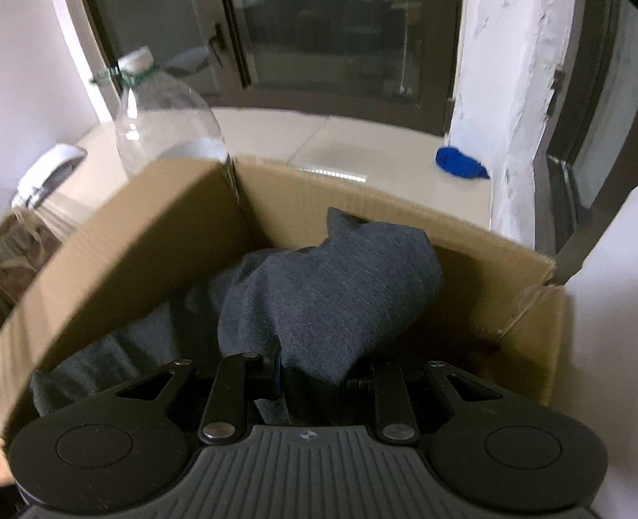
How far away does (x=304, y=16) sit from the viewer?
590mm

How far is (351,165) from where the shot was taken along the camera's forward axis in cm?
65.0

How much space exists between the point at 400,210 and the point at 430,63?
1.860ft

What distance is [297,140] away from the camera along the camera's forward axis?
743mm

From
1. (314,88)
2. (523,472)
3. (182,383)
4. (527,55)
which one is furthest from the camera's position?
(314,88)

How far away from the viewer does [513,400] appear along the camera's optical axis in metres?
0.063

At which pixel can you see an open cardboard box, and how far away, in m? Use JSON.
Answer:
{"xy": [400, 206], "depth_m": 0.200}

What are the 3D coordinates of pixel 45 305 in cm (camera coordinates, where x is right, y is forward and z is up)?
(-23.2, 18.5, -3.7)

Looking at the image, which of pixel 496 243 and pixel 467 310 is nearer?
pixel 496 243

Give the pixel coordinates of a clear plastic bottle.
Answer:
(166, 124)

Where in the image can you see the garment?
[330,288]

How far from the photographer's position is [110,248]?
0.210 m

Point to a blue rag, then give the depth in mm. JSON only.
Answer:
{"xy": [462, 163], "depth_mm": 594}

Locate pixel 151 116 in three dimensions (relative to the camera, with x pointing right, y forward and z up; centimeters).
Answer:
(-23.3, 35.7, 20.4)

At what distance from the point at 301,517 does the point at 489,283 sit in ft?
0.672

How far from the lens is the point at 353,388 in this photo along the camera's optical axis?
89mm

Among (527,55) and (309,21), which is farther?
(309,21)

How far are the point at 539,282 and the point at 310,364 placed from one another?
0.569ft

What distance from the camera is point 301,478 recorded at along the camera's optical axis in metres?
0.045

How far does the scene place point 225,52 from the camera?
757 mm

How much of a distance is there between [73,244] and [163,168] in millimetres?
116
